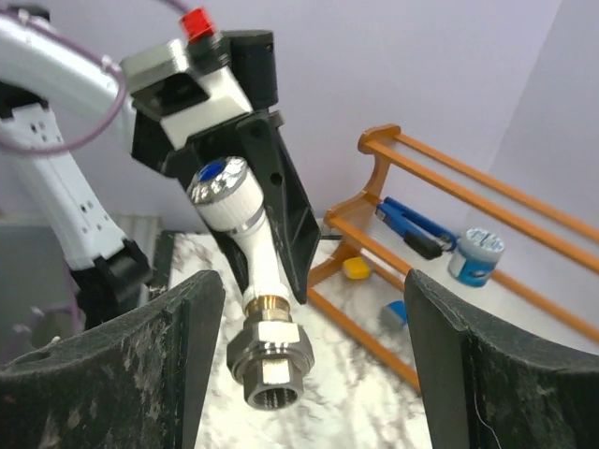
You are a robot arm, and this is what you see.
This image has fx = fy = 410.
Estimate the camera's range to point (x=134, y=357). 8.5 centimeters
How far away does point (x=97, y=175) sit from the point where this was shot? 79.1 centimeters
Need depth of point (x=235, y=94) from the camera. 27.0 centimeters
